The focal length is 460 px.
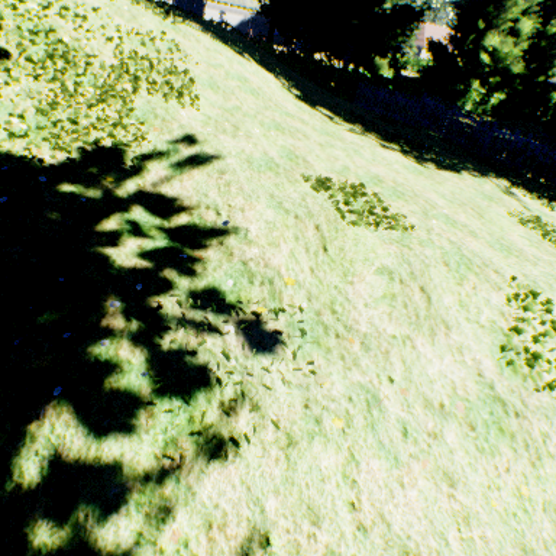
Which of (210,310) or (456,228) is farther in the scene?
(456,228)

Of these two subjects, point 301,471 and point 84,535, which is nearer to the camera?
point 84,535

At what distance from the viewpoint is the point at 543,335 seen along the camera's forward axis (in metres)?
5.64

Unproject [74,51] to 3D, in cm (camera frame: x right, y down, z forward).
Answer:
(-315, -351, 679)

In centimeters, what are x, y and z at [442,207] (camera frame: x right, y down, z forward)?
(267, -118, 765)

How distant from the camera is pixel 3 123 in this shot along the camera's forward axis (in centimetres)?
542

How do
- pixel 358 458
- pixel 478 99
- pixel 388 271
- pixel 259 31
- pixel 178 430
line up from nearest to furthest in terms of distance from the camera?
pixel 178 430, pixel 358 458, pixel 388 271, pixel 478 99, pixel 259 31

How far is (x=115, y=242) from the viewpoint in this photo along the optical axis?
474 cm

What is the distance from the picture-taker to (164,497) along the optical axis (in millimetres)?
3379

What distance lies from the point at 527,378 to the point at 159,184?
4768 millimetres

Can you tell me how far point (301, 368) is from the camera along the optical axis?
4.30m

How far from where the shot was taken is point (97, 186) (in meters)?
5.28

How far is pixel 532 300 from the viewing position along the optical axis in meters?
5.97

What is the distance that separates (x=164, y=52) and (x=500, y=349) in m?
7.66

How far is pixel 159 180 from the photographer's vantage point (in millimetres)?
5762

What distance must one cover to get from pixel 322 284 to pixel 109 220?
8.11 ft

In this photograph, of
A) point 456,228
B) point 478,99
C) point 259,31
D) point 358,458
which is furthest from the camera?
point 259,31

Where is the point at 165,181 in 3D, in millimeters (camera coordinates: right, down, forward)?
(-1443, -1243, 5782)

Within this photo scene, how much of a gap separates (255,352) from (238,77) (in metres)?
7.34

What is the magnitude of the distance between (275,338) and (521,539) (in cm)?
272

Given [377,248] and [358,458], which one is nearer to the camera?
[358,458]

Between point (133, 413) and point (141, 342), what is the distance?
62 centimetres

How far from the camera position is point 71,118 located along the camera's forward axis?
19.1 ft
